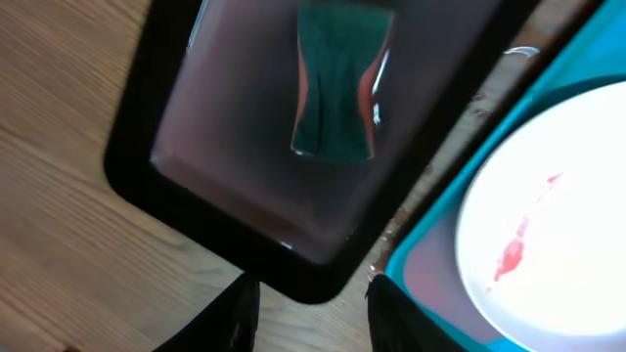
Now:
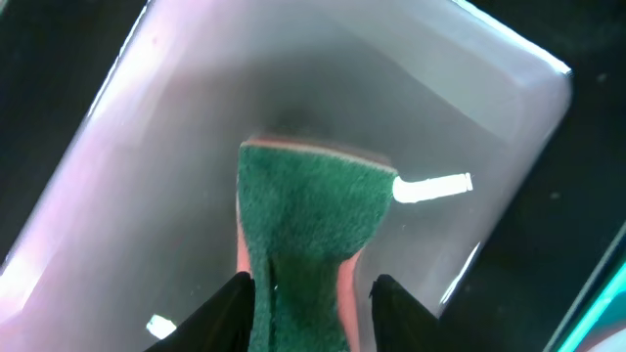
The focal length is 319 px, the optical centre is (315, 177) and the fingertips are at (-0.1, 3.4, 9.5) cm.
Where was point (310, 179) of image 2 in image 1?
[338, 19]
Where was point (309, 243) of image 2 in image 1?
[340, 56]
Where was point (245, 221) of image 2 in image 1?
[303, 48]
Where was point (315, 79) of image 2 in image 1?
out of view
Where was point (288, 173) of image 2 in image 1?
[325, 18]
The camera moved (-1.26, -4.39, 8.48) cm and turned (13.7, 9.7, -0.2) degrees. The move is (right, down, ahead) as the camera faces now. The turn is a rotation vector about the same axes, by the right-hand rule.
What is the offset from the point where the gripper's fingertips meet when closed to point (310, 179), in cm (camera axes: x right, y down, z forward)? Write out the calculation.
Match in image 1: (338, 19)
Lens distortion: small
With the camera's turn undone = (338, 19) rotated by (-13.7, -9.7, 0.2) degrees = (284, 105)
Disparity in y = 105 − 179 = -74 px
Pixels from centre = 105 − 177 = -72 px
Depth = (focal length × move down − pixels from centre × move ahead) ÷ disparity = (319 × (-4.39) − (-72) × 8.48) ÷ (-74) = (-1400.41 − (-610.56)) ÷ (-74) = -789.85 ÷ (-74) = 10.7 cm
Right of the camera = (x − centre x) × depth ÷ focal length = (310 − 315) × 10.7 ÷ 319 = -0.2 cm
Down from the camera = (y − centre y) × depth ÷ focal length = (179 − 177) × 10.7 ÷ 319 = 0.1 cm
Offset = (right, down, depth) − fingertips = (-0.2, 0.1, 10.7) − (-0.1, 3.4, 9.5) = (-0.1, -3.3, 1.2) cm
Between the fingers? no
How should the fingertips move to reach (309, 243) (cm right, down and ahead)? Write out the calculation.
Match in image 1: (340, 56)
Lens distortion: small
With the camera's turn undone = (340, 56) rotated by (-13.7, -9.7, 0.2) degrees = (286, 137)
Disparity in y = 137 − 243 = -106 px
Pixels from centre = 137 − 177 = -40 px
Depth = (focal length × move down − pixels from centre × move ahead) ÷ disparity = (319 × (-4.39) − (-40) × 8.48) ÷ (-106) = (-1400.41 − (-339.2)) ÷ (-106) = -1061.21 ÷ (-106) = 10.0 cm
Right of the camera = (x − centre x) × depth ÷ focal length = (309 − 315) × 10.0 ÷ 319 = -0.2 cm
Down from the camera = (y − centre y) × depth ÷ focal length = (243 − 177) × 10.0 ÷ 319 = 2.1 cm
Offset = (right, down, depth) − fingertips = (-0.2, 2.1, 10.0) − (-0.1, 3.4, 9.5) = (-0.1, -1.3, 0.5) cm
Between the fingers? maybe
